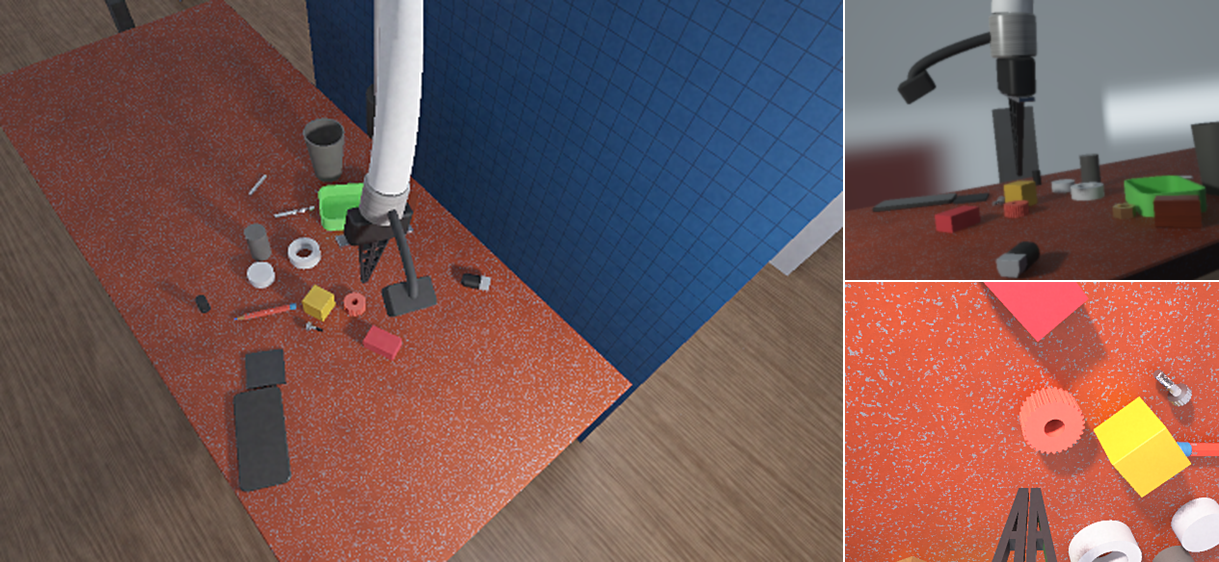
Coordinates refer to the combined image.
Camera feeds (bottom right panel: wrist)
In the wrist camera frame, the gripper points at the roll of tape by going down.
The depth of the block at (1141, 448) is 19.5 cm.
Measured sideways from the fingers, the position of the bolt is 8.7 cm to the right.
